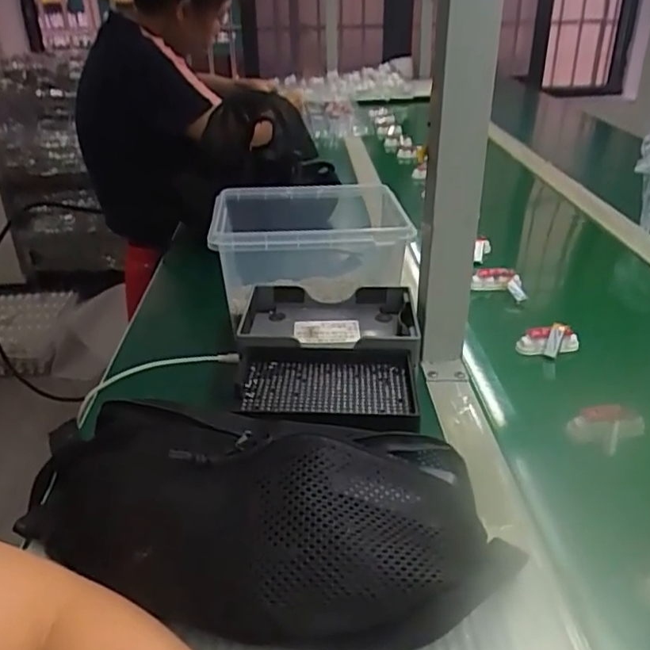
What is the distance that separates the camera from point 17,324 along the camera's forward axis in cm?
192.4

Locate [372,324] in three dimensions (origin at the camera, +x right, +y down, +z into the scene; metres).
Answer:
(0.045, 0.000, 0.579)

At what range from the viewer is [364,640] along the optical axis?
1.027ft

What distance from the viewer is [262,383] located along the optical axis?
1.586 feet

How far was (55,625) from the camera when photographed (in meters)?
0.261

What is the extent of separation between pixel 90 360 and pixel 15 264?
28.11 inches

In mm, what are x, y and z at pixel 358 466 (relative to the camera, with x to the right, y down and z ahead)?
(19, 79, 344)

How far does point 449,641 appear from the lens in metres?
0.333

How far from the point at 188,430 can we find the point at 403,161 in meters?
1.077

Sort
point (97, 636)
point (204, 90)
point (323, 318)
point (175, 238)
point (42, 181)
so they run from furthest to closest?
point (42, 181), point (204, 90), point (175, 238), point (323, 318), point (97, 636)

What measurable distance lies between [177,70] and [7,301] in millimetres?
1181

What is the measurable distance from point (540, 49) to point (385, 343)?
2292 mm

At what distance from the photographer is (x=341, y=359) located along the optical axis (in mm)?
502

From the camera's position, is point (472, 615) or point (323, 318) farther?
point (323, 318)

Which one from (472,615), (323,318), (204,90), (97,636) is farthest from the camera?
(204,90)

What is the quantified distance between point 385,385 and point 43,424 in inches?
66.86

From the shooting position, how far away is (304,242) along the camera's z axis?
22.58 inches

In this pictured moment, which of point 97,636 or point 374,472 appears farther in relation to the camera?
point 374,472

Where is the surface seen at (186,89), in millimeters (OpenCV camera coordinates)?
(-316, -536, 1397)

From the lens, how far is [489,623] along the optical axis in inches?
13.37

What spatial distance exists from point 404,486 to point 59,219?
211.2cm

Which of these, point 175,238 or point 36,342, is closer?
point 175,238

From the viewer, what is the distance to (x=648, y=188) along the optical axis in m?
0.898
